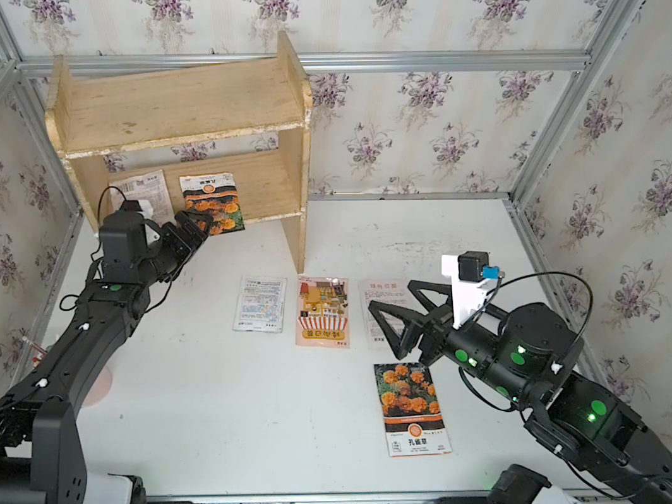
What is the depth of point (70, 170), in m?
0.720
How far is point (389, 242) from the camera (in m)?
1.133
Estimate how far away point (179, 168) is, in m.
0.985
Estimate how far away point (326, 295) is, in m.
1.029
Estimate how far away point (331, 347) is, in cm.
95.9
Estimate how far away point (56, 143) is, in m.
0.678
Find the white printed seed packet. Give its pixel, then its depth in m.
(262, 299), 1.027 m
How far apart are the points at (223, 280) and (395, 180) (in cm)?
54.0
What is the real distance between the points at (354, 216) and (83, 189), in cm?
68.3
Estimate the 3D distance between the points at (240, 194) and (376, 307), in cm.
44.2
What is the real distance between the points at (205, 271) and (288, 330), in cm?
24.8
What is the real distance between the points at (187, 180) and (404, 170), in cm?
58.8
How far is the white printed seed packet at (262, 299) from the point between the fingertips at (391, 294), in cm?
43.3
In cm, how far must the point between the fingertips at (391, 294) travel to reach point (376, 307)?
5.3
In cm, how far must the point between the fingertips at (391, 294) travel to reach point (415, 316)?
9.7
